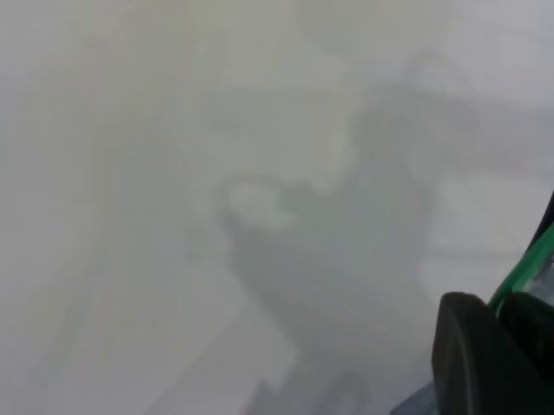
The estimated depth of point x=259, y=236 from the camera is 29.4 centimetres.
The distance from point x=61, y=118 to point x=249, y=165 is 10.6 centimetres.
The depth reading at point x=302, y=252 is 29.2 centimetres.
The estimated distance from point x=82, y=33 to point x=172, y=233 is 13.4 centimetres.
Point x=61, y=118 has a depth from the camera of 29.5 centimetres.
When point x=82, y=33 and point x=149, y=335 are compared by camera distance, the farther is point x=82, y=33.
